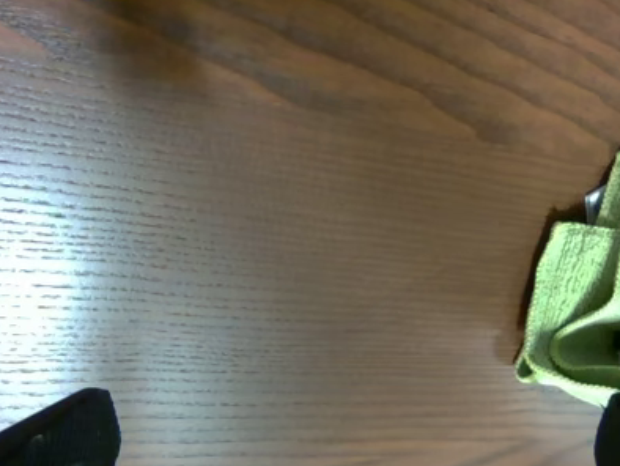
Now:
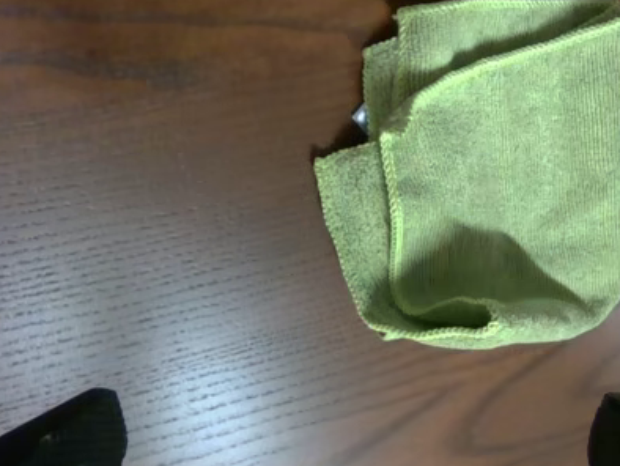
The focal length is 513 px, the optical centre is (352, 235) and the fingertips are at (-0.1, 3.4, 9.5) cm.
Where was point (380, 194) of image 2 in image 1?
[592, 271]
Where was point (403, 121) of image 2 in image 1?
out of view
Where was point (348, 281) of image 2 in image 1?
[529, 324]
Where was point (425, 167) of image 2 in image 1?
out of view
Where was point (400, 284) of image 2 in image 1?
[562, 341]
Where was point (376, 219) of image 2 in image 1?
[575, 286]
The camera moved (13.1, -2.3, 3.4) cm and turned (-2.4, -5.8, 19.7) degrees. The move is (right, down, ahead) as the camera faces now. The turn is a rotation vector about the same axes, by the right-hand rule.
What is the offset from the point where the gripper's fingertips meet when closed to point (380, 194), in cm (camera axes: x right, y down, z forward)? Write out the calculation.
Same point in image 1: (592, 271)
Lens distortion: small
Corrected for the turn = (592, 271) rotated by (2.4, 5.8, -19.7) degrees = (652, 154)
Parallax in x = 652 - 380 = 272 px
Pixels from centre = 652 - 352 = 300 px
Depth = (focal length * move right - pixels from centre * move ahead) / parallax = (513 * 13.1 - 300 * 3.4) / 272 = (6720.3 - 1020) / 272 = 5700.3 / 272 = 21.0 cm
Right of the camera = (x - centre x) * depth / focal length = (380 - 352) * 21.0 / 513 = 1.1 cm
Down from the camera = (y - centre y) * depth / focal length = (194 - 235) * 21.0 / 513 = -1.7 cm
Offset = (right, down, depth) - fingertips = (1.1, -1.7, 21.0) - (-0.1, 3.4, 9.5) = (1.2, -5.1, 11.5) cm
Would the fingertips close on that exact spot? no
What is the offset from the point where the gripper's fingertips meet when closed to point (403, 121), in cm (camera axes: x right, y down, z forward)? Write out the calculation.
Same point in image 1: out of view, so can't triangulate
Depth by eye: about 18.6 cm
Right of the camera = (x - centre x) * depth / focal length = (403 - 352) * 18.6 / 513 = 1.8 cm
Down from the camera = (y - centre y) * depth / focal length = (121 - 235) * 18.6 / 513 = -4.1 cm
Offset = (right, down, depth) - fingertips = (1.8, -4.1, 18.6) - (-0.1, 3.4, 9.5) = (1.9, -7.5, 9.1) cm
Would the fingertips close on that exact spot? no
